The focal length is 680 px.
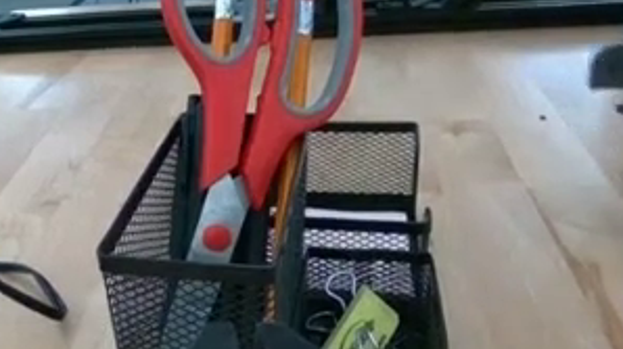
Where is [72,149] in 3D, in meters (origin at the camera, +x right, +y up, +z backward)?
(-0.178, 0.019, -0.486)

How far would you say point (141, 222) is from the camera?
218 millimetres

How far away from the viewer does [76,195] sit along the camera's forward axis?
1.395 feet

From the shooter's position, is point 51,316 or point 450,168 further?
point 450,168

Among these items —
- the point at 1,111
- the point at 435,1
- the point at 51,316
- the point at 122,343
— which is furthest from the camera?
the point at 435,1

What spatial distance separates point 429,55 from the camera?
63.8cm

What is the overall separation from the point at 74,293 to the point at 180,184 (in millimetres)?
137

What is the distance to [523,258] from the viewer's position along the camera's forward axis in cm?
36.9

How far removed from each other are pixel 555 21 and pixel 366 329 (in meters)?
0.50

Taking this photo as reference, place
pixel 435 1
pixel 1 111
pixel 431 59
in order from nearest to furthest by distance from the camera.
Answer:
1. pixel 1 111
2. pixel 431 59
3. pixel 435 1

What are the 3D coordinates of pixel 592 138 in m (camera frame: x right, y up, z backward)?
(0.178, 0.021, -0.487)

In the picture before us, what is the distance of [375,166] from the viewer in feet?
1.26

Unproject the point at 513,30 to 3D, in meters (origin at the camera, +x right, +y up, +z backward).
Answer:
(0.182, 0.132, -0.691)

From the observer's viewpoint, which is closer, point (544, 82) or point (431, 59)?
point (544, 82)

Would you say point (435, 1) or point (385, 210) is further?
point (435, 1)

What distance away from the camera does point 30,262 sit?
14.18 inches

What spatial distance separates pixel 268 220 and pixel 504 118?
333 millimetres

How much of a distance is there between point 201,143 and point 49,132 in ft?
1.06

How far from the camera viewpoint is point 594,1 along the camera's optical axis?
690 mm

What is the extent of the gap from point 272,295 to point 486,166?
0.938ft

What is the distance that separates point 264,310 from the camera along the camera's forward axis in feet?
0.65

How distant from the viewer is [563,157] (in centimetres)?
46.4

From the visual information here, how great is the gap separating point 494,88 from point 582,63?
8.8cm
